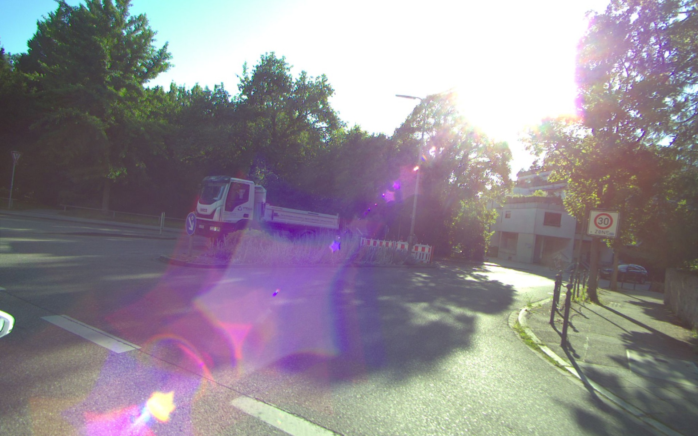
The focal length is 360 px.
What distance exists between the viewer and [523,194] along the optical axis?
160 ft

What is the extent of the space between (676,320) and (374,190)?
1695 centimetres

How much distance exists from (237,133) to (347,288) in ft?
61.7

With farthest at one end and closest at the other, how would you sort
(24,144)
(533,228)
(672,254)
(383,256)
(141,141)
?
(533,228) > (141,141) > (24,144) > (383,256) > (672,254)

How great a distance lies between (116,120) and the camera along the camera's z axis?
84.2 feet

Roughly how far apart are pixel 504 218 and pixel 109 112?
4231 centimetres

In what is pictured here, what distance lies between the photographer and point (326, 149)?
25701mm

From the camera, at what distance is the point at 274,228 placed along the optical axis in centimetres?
1578

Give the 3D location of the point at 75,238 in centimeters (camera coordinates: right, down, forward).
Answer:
(-941, 34, 1226)

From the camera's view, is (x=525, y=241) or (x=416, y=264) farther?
(x=525, y=241)

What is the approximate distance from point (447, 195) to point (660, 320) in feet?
73.5

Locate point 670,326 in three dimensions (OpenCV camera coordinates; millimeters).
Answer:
(8349, 2476, 9366)

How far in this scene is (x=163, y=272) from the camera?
802 cm

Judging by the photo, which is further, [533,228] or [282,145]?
[533,228]

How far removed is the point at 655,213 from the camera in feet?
42.9

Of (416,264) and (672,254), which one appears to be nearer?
(672,254)

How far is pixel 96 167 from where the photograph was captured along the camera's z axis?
73.3 feet

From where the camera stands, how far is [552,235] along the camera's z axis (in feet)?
129

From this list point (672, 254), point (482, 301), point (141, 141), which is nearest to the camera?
point (482, 301)

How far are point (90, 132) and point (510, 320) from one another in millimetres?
24986

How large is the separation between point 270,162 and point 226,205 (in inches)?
623

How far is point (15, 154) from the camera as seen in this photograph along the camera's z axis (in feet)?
64.9

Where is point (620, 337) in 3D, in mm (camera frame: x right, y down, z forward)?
(5464, 2143, 7257)
